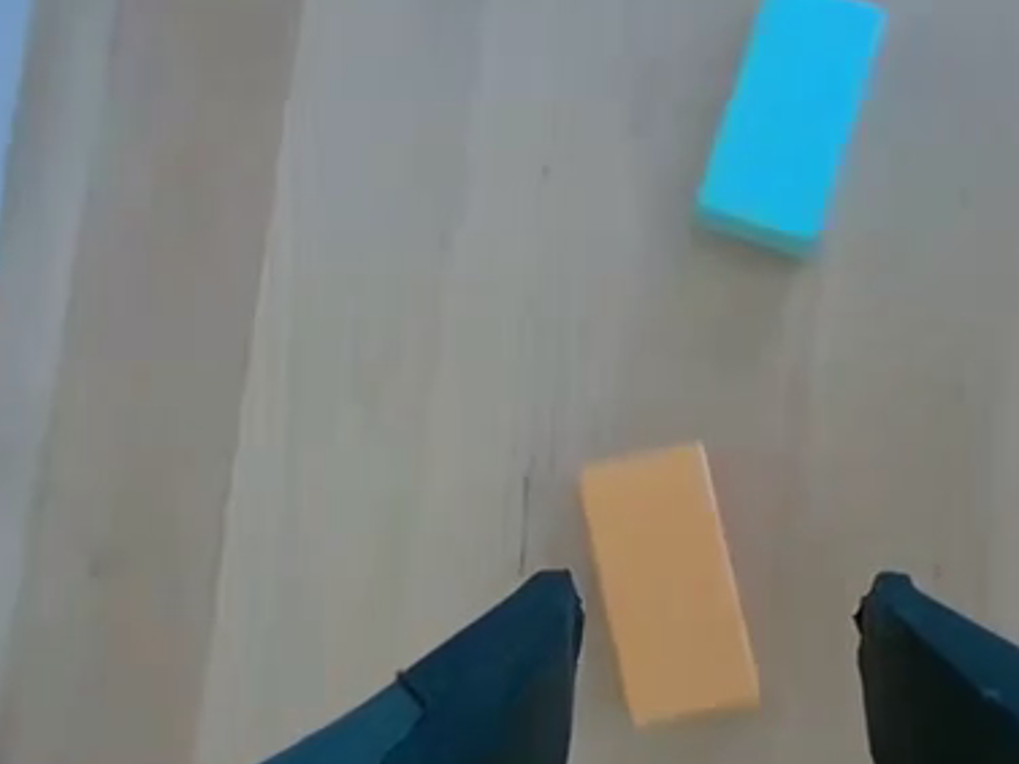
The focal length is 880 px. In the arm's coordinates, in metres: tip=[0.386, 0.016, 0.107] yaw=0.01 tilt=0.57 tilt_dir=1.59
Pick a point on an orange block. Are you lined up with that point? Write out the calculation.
Orange block: at (665, 586)
Spot straight below the gripper: (683, 640)
Offset right in the image ≈ -0.004 m
Offset up in the image ≈ 0.013 m
Image right, in the arm's axes = (cos(yaw), sin(yaw)) = (cos(0.01), sin(0.01)) = (1.000, 0.010)
Image up, in the arm's axes = (-sin(yaw), cos(yaw)) = (-0.010, 1.000)
Move = offset right · image right + offset up · image up = -0.004 · (1.000, 0.010) + 0.013 · (-0.010, 1.000) = (-0.004, 0.013) m
Target = tip + move = (0.386, 0.016) + (-0.004, 0.013) = (0.382, 0.029) m
Distance to move = √((-0.004)² + 0.013²) = 0.014 m
Lined up (within 0.02 m)? 0.014 < 0.02, so yes
